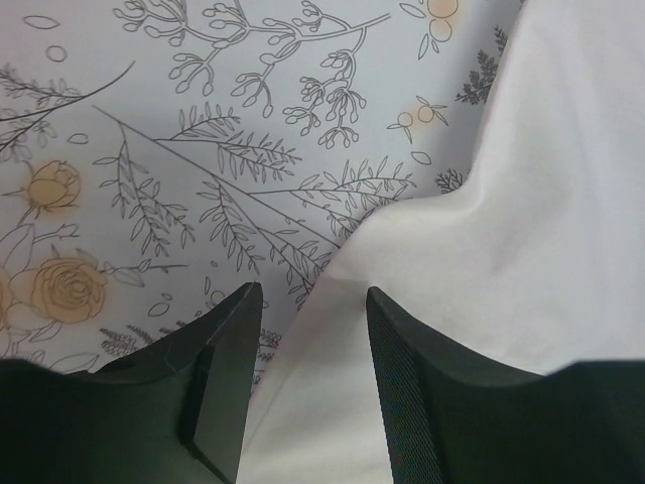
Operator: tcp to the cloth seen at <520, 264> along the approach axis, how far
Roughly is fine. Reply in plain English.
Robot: The forward distance from the fingertips along the tool axis to the cloth seen at <520, 264> is 2 centimeters.
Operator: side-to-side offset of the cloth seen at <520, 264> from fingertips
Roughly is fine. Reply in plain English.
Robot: The side offset from the fingertips to the cloth seen at <520, 264> works out to 9 centimeters right.
